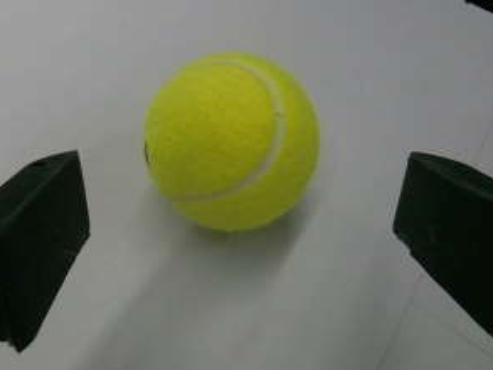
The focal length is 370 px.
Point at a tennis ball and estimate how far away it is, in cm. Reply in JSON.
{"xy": [233, 140], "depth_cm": 11.1}
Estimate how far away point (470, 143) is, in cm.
20.2
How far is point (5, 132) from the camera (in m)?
0.177
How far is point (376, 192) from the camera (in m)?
0.179
